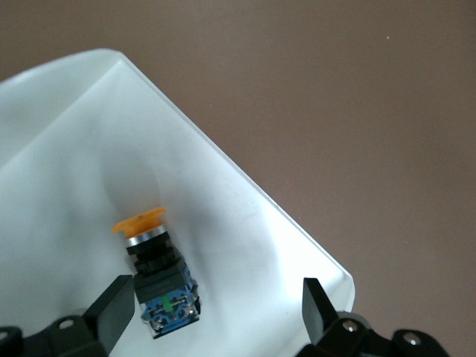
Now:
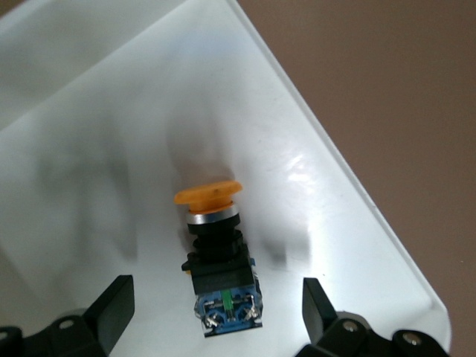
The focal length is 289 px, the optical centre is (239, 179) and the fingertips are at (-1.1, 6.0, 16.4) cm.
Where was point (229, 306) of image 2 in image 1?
[169, 308]
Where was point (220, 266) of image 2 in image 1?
[155, 276]
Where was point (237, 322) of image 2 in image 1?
[178, 320]
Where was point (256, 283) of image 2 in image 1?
[189, 285]
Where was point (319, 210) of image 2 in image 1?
[236, 216]
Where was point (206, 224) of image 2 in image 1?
[139, 244]
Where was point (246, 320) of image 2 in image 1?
[185, 317]
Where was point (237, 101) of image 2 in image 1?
[155, 145]
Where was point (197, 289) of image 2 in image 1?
[140, 299]
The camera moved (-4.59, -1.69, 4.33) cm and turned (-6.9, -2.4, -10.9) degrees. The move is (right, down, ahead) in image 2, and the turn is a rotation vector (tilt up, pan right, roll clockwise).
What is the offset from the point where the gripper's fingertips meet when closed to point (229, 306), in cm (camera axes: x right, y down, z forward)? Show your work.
In image 1: (169, 308)
Lens distortion: small
Without the rotation = (169, 308) rotated by (6.9, 2.4, 10.9) degrees = (166, 254)
Disparity in x = 166 - 229 = -63 px
Pixels from centre = 166 - 239 = -73 px
Depth = (focal length * move right - pixels from centre * move ahead) / disparity = (289 * (-4.59) - (-73) * 4.33) / (-63) = (-1326.51 - (-316.09)) / (-63) = -1010.42 / (-63) = 16.0 cm
Right of the camera = (x - centre x) * depth / focal length = (229 - 239) * 16.0 / 289 = -0.6 cm
Down from the camera = (y - centre y) * depth / focal length = (306 - 179) * 16.0 / 289 = 7.0 cm
From the fingertips = (right, down, depth) - fingertips = (-0.6, 7.0, 16.0) - (-1.1, 6.0, 16.4) = (0.5, 1.0, -0.4) cm
Would the fingertips close on that exact spot? maybe
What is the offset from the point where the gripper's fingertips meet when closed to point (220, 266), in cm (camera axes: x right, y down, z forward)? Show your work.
In image 1: (155, 276)
Lens distortion: small
Without the rotation = (155, 276) rotated by (6.9, 2.4, 10.9) degrees = (157, 222)
Disparity in x = 157 - 220 = -63 px
Pixels from centre = 157 - 239 = -82 px
Depth = (focal length * move right - pixels from centre * move ahead) / disparity = (289 * (-4.59) - (-82) * 4.33) / (-63) = (-1326.51 - (-355.06)) / (-63) = -971.45 / (-63) = 15.4 cm
Right of the camera = (x - centre x) * depth / focal length = (220 - 239) * 15.4 / 289 = -1.0 cm
Down from the camera = (y - centre y) * depth / focal length = (266 - 179) * 15.4 / 289 = 4.6 cm
From the fingertips = (right, down, depth) - fingertips = (-1.0, 4.6, 15.4) - (-1.1, 6.0, 16.4) = (0.1, -1.4, -1.0) cm
Would the fingertips close on that exact spot? maybe
